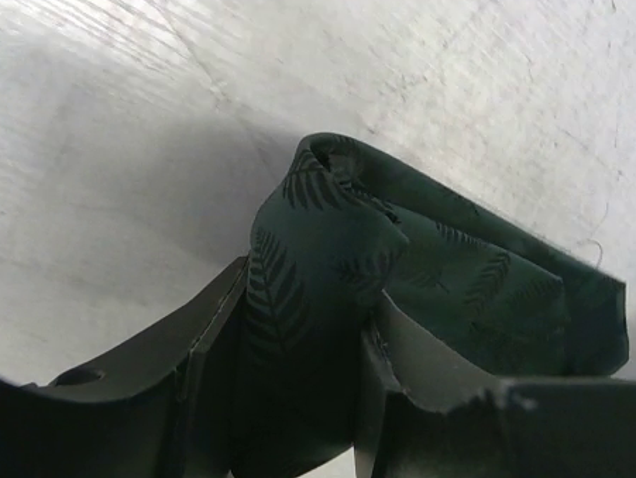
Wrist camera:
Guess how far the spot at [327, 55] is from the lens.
7.5 in
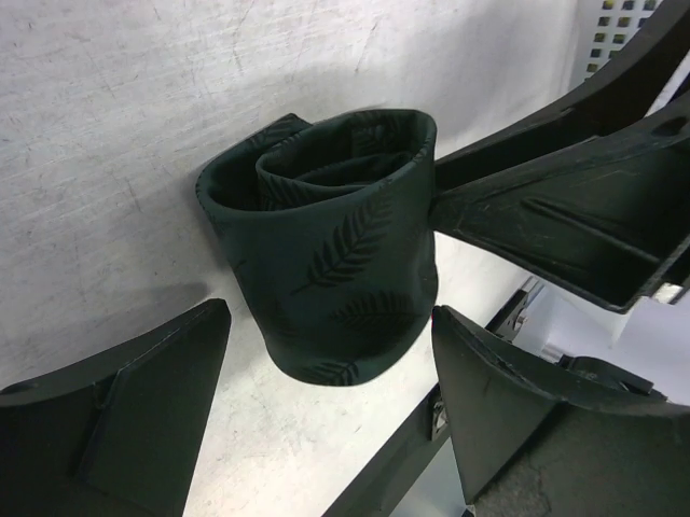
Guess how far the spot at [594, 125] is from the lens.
6.7 in
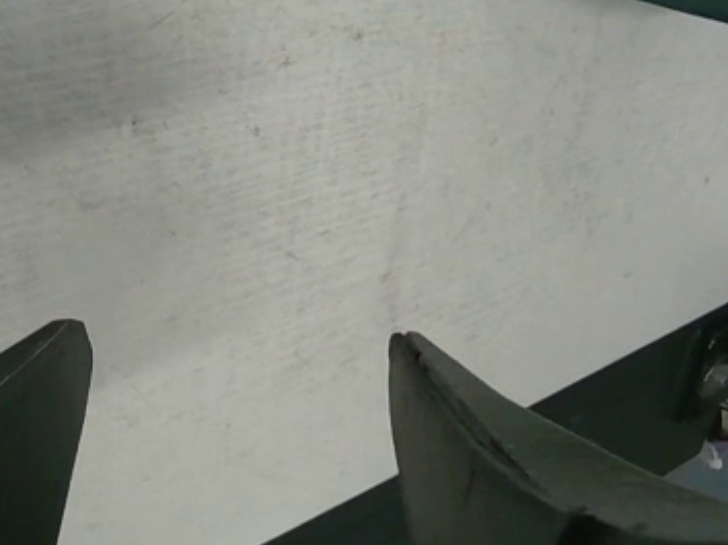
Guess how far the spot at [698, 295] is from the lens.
17.9 in
